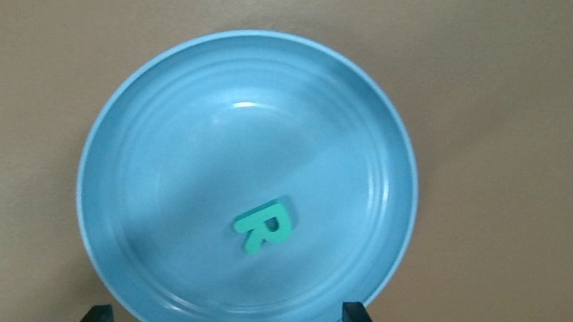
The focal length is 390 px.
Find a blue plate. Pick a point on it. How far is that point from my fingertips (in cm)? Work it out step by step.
Where the fingertips would meet: at (229, 308), depth: about 16.4 cm
Blue plate: at (246, 188), depth: about 24.4 cm
Ahead = object depth - fingertip depth = 24.4 - 16.4 = 8.0 cm
Right of the fingertips: about 0.6 cm
Down from the fingertips: about -4.7 cm
Straight-line distance = sqrt(ahead^2 + right^2 + down^2) = sqrt(8.0^2 + 0.6^2 + (-4.7)^2) = 9.3 cm
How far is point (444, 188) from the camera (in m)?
0.26
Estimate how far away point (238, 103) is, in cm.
23.2
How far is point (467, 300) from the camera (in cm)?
27.8
